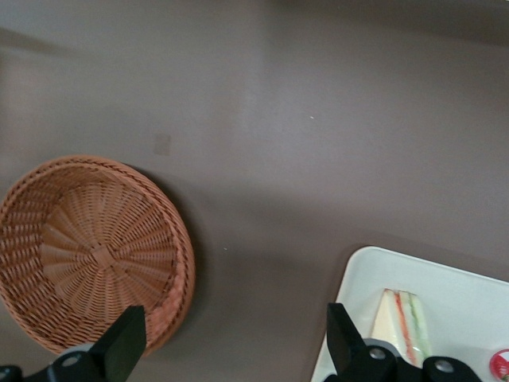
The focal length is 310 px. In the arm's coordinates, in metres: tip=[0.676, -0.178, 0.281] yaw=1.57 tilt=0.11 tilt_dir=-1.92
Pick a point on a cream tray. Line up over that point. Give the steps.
Cream tray: pixel (453, 286)
Where the gripper would land: (267, 206)
Offset right in the picture ≈ 0.258 m
Offset up in the picture ≈ -0.110 m
Picture right, in the arm's axes = (cos(yaw), sin(yaw)) = (cos(1.57), sin(1.57)) = (0.001, 1.000)
Picture up, in the arm's axes = (-sin(yaw), cos(yaw)) = (-1.000, 0.001)
Move = offset right × picture right + offset up × picture up = 0.258 × (0.001, 1.000) + (-0.110) × (-1.000, 0.001) = (0.110, 0.258) m
Target = tip + move = (0.676, -0.178) + (0.110, 0.258) = (0.786, 0.080) m
Distance to move = √(0.110² + 0.258²) = 0.280 m
Lined up before moving (within 0.02 m)? 0.280 ≥ 0.02, so no
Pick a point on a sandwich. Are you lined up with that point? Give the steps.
Sandwich: pixel (402, 321)
Where the gripper would land: (267, 206)
Offset right in the picture ≈ 0.179 m
Offset up in the picture ≈ -0.146 m
Picture right, in the arm's axes = (cos(yaw), sin(yaw)) = (cos(1.57), sin(1.57)) = (0.001, 1.000)
Picture up, in the arm's axes = (-sin(yaw), cos(yaw)) = (-1.000, 0.001)
Move = offset right × picture right + offset up × picture up = 0.179 × (0.001, 1.000) + (-0.146) × (-1.000, 0.001) = (0.146, 0.179) m
Target = tip + move = (0.676, -0.178) + (0.146, 0.179) = (0.822, 0.001) m
Distance to move = √(0.146² + 0.179²) = 0.231 m
Lined up (within 0.02 m)? 0.231 ≥ 0.02, so no
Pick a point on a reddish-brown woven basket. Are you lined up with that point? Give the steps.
Reddish-brown woven basket: pixel (88, 247)
Where the gripper would land: (267, 206)
Offset right in the picture ≈ -0.269 m
Offset up in the picture ≈ -0.062 m
Picture right, in the arm's axes = (cos(yaw), sin(yaw)) = (cos(1.57), sin(1.57)) = (0.001, 1.000)
Picture up, in the arm's axes = (-sin(yaw), cos(yaw)) = (-1.000, 0.001)
Move = offset right × picture right + offset up × picture up = -0.269 × (0.001, 1.000) + (-0.062) × (-1.000, 0.001) = (0.062, -0.269) m
Target = tip + move = (0.676, -0.178) + (0.062, -0.269) = (0.738, -0.447) m
Distance to move = √(0.062² + (-0.269)²) = 0.276 m
Lined up (within 0.02 m)? 0.276 ≥ 0.02, so no
